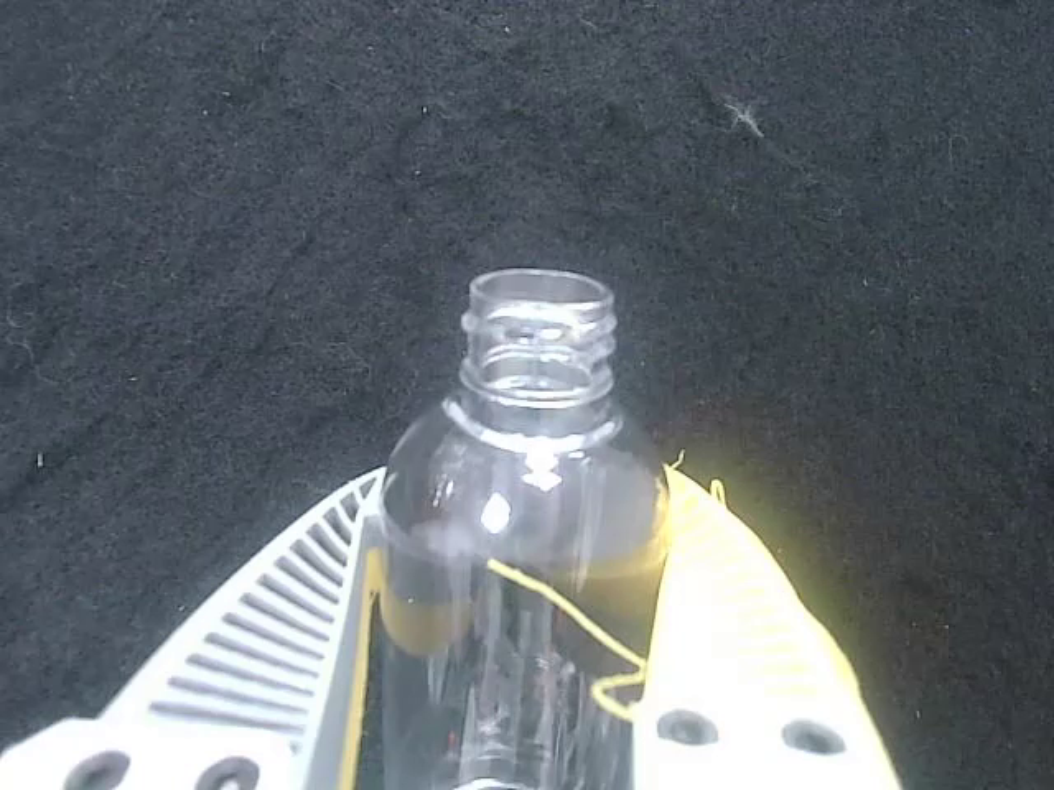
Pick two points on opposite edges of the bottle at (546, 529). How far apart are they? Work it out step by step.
True size ≈ 4.1 cm
Endpoints: (382, 529), (662, 529)
Size in pixels = 662 - 382 = 280 px
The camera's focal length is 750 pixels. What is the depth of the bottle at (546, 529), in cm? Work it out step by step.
Depth = focal length · true size / size in pixels = 750 · 4.1 / 280 = 11.0 cm
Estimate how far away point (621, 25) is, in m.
0.228
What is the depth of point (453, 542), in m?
0.102
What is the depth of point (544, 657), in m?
0.100
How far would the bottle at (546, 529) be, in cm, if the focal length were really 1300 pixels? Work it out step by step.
Depth = focal length · true size / size in pixels = 1300 · 4.1 / 280 = 19.0 cm
